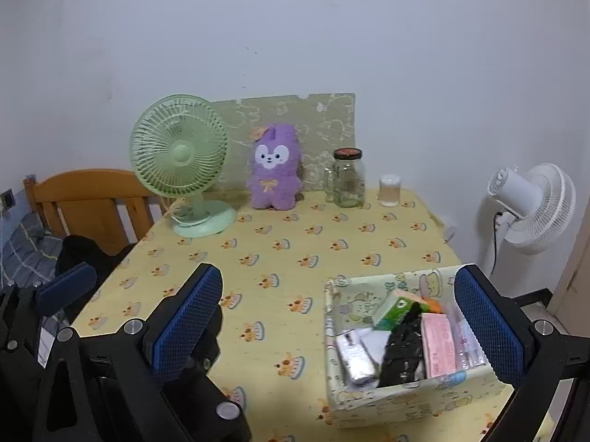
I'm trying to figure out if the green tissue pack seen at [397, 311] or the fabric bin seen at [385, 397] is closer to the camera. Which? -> The fabric bin.
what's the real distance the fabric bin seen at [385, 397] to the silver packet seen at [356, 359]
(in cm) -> Roughly 5.1 cm.
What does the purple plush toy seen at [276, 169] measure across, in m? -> Roughly 0.127 m.
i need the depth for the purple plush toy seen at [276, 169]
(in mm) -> Roughly 696 mm.
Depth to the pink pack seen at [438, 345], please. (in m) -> Roughly 0.252 m.
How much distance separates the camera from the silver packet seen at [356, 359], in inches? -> Roughly 8.8 in.
